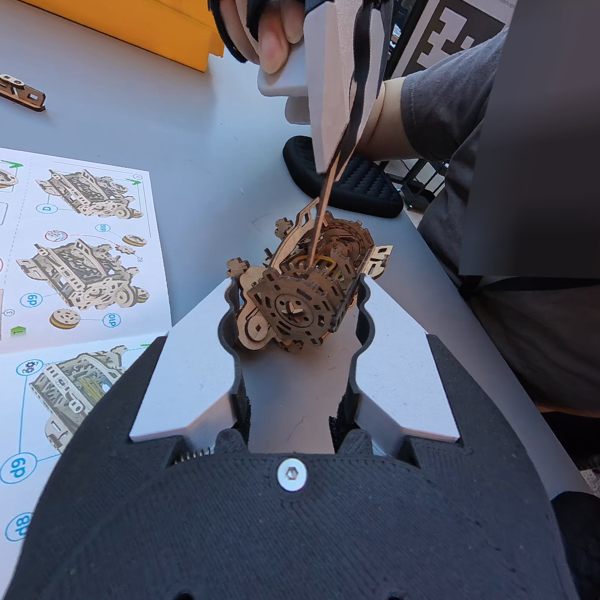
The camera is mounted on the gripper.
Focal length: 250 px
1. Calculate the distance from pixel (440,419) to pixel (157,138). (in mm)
About 311 millimeters.
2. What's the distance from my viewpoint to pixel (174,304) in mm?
Roughly 163 millimeters.
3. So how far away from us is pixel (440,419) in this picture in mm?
It's 64 millimeters away.
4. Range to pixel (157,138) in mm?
It's about 243 millimeters away.
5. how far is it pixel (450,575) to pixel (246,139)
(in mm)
About 375 millimeters apart.
